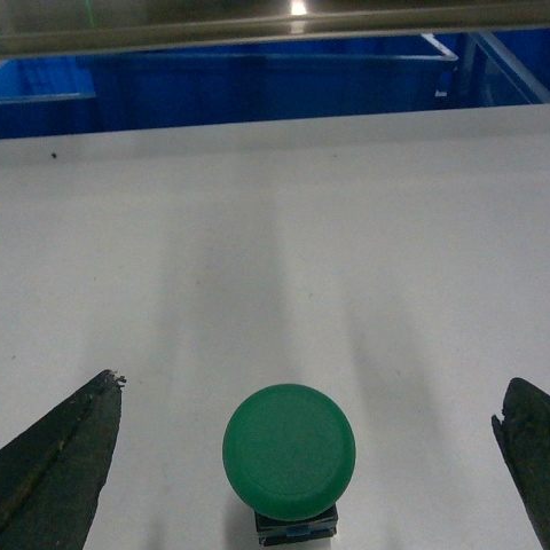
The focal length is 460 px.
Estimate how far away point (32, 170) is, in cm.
33.7
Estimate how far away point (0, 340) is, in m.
0.249
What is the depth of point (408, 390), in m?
0.219
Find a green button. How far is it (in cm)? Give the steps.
Pixel: (289, 455)
Edges: (289, 384), (289, 520)
Size in pixels = 520 - 384 = 136 px
True size: about 3.7 cm
Distance from the camera = focal length * true size / size in pixels = 460 * 3.7 / 136 = 12.5 cm
